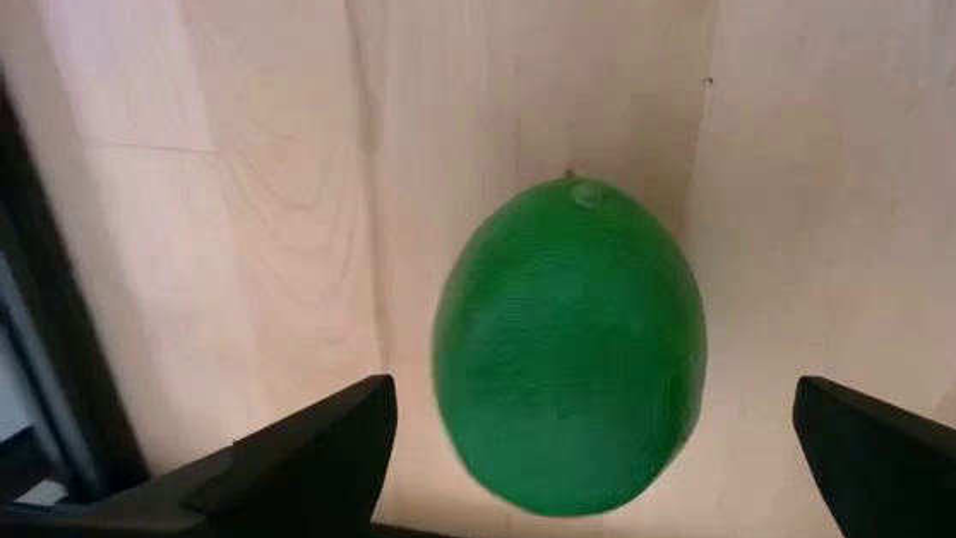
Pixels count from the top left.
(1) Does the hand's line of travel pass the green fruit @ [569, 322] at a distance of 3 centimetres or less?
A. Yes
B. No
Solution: A.
